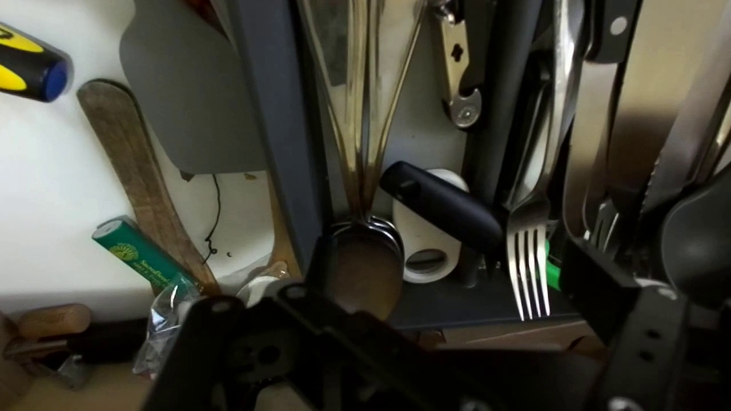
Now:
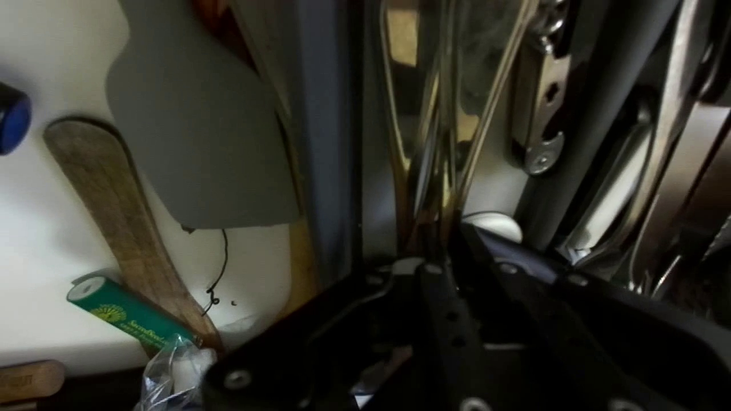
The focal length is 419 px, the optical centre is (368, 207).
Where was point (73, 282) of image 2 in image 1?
[98, 226]
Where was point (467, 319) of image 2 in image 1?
on the gripper
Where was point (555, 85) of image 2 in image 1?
[458, 47]
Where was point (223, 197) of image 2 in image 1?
[209, 144]
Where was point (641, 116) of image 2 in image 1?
[543, 76]
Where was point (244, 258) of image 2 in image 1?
[234, 209]
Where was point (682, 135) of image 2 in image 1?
[579, 90]
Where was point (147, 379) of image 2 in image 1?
[154, 311]
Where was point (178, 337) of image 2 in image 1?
[181, 278]
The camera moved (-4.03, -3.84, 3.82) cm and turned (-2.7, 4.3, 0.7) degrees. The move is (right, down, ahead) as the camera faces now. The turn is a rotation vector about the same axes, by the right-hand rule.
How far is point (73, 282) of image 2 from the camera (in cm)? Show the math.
Match in image 1: (98, 226)
Lens distortion: small
Without the rotation = (98, 226) rotated by (2.7, -4.3, -0.7) degrees = (52, 210)
Disparity in y = 210 - 282 = -72 px
Pixels from centre = 210 - 207 = 3 px
Depth = (focal length * move down - pixels from centre * move ahead) / disparity = (419 * (-3.84) - 3 * 3.82) / (-72) = (-1608.96 - 11.46) / (-72) = -1620.42 / (-72) = 22.5 cm
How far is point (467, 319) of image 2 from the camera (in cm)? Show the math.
Match in image 1: it moves with the camera, so can't triangulate
Depth ~ 9.6 cm
